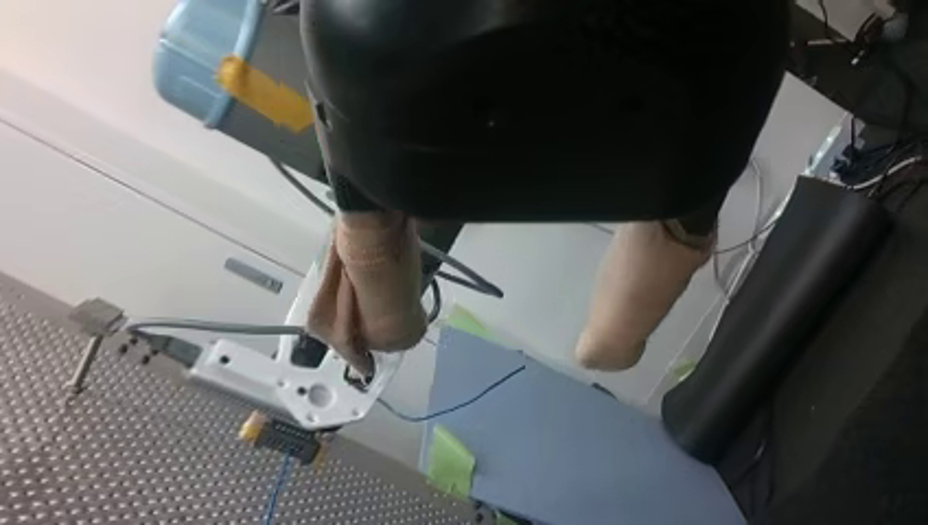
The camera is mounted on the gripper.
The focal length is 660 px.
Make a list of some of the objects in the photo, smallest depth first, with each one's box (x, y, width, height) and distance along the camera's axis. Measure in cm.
- black connector: [239, 411, 83, 53], 50.9 cm
- perforated metal plate: [0, 276, 479, 249], 71.8 cm
- green tape piece: [429, 424, 46, 75], 100.2 cm
- blue-gray flat panel: [427, 328, 317, 197], 117.8 cm
- black cylinder: [663, 177, 228, 287], 133.5 cm
- green tape piece: [446, 304, 46, 37], 144.4 cm

